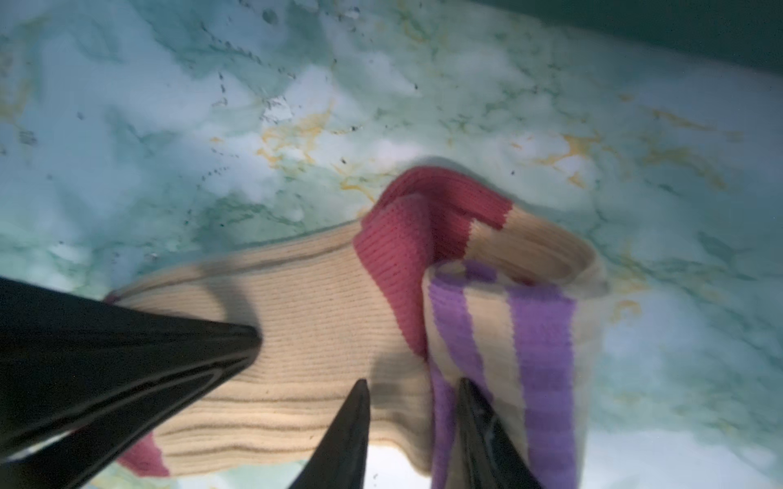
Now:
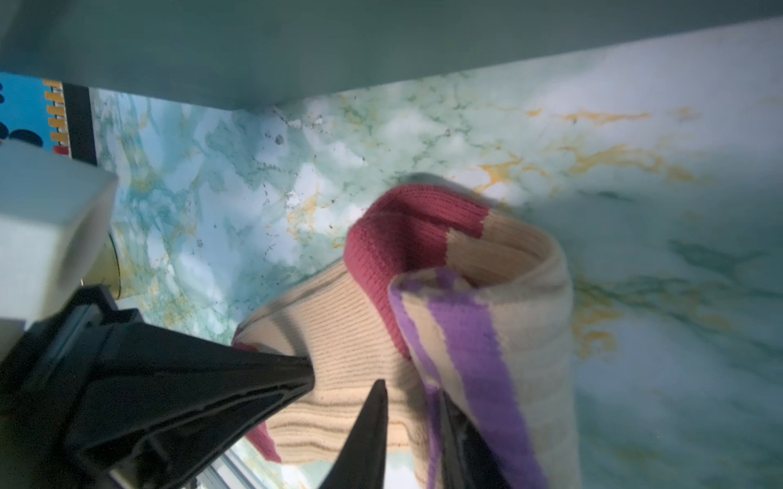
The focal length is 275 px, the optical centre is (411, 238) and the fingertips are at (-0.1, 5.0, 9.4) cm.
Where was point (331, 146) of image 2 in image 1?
[367, 55]
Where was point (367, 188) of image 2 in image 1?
[414, 125]
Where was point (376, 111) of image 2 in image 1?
[448, 33]
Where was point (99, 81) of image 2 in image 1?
out of view
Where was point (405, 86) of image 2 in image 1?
[494, 19]
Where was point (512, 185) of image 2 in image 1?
[589, 161]
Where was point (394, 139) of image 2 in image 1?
[467, 76]
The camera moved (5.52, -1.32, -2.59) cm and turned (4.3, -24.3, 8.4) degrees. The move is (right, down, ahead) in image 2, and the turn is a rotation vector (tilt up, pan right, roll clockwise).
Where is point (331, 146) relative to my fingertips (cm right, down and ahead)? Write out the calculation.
Same point in image 1: (367, 55)
Lens distortion: small
Without the rotation = (367, 55) rotated by (-4.3, 24.3, -8.4) degrees = (460, 82)
Shift in x = 460 - 331 = 129 px
Pixels from centre = 460 - 411 = 49 px
Depth = (focal length * move right - pixels from centre * move ahead) / shift = (275 * 5.52 - 49 * (-2.59)) / 129 = (1518 - (-126.91)) / 129 = 1644.91 / 129 = 12.8 cm
Right of the camera ≈ -3.8 cm
Down from the camera ≈ -4.1 cm
From the fingertips = (right, down, depth) - fingertips = (-3.8, -4.1, 12.8) - (-0.1, 5.0, 9.4) = (-3.7, -9.1, 3.4) cm
Would closing now pinch that exact spot? no
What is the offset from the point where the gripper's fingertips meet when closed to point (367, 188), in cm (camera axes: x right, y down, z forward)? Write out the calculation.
Same point in image 1: (414, 125)
Lens distortion: small
Without the rotation = (414, 125) rotated by (-4.3, 24.3, -8.4) degrees = (519, 132)
Shift in x = 519 - 367 = 152 px
Pixels from centre = 519 - 411 = 108 px
Depth = (focal length * move right - pixels from centre * move ahead) / shift = (275 * 5.52 - 108 * (-2.59)) / 152 = (1518 - (-279.72)) / 152 = 1797.72 / 152 = 11.8 cm
Right of the camera = (x - centre x) * depth / focal length = (367 - 411) * 11.8 / 275 = -1.9 cm
Down from the camera = (y - centre y) * depth / focal length = (188 - 238) * 11.8 / 275 = -2.1 cm
From the fingertips = (right, down, depth) - fingertips = (-1.9, -2.1, 11.8) - (-0.1, 5.0, 9.4) = (-1.8, -7.1, 2.4) cm
Would closing now pinch that exact spot? no
